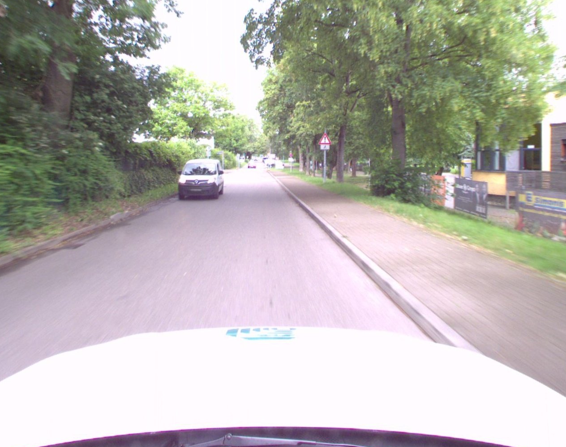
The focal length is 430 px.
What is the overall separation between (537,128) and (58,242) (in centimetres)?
1484

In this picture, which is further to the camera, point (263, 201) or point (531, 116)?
point (263, 201)

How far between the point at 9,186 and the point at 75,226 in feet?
7.63

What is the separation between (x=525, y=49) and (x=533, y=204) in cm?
673

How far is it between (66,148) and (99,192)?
5.39 feet

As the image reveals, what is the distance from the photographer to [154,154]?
65.2ft

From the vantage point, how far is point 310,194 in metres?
19.7

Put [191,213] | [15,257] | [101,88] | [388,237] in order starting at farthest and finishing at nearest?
[191,213]
[101,88]
[388,237]
[15,257]

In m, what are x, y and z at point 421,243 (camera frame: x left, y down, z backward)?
(-2.31, 0.29, -7.69)

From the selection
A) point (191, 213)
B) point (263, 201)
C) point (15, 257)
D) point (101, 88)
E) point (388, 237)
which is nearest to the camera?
point (15, 257)

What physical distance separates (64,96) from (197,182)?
26.0 ft

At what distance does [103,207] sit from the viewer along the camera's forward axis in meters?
12.0

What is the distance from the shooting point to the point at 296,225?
10686 millimetres

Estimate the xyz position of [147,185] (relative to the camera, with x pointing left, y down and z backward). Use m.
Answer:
(5.97, -1.65, -18.47)

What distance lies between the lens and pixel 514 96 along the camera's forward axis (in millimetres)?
13188

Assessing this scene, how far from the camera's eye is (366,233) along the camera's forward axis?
29.2ft

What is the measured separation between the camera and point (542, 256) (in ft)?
20.1

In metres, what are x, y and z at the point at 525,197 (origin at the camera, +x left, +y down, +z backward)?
(-9.89, -1.17, -18.67)

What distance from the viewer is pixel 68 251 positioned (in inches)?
306

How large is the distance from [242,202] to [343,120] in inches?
422

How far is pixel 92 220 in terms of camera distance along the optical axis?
10.6 metres

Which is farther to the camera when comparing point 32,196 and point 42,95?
point 42,95

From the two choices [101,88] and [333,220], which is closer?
[333,220]
